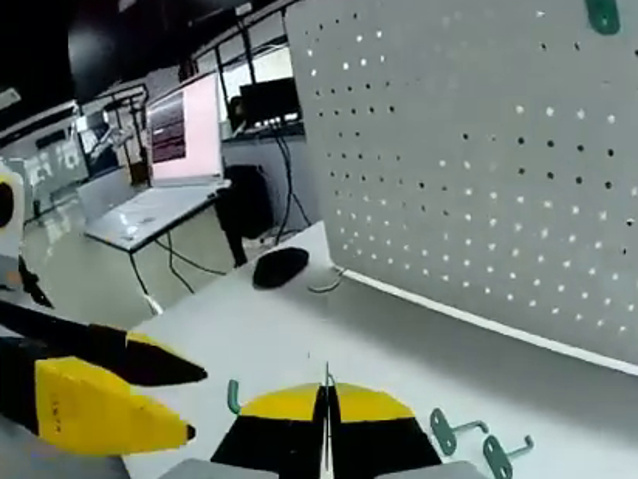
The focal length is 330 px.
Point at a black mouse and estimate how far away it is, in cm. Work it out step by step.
Pixel: (277, 267)
Endpoints: (253, 280), (307, 253)
Size in the image = sqrt((307 - 253)**2 + (280 - 253)**2) = 60 px
True size ~ 9.8 cm
Depth = focal length * true size / size in the image = 330 * 9.8 / 60 = 53.9 cm
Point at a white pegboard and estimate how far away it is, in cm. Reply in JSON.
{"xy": [576, 186], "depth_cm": 20.0}
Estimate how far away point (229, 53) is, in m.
5.043
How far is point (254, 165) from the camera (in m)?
2.648
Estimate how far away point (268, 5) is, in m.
4.075
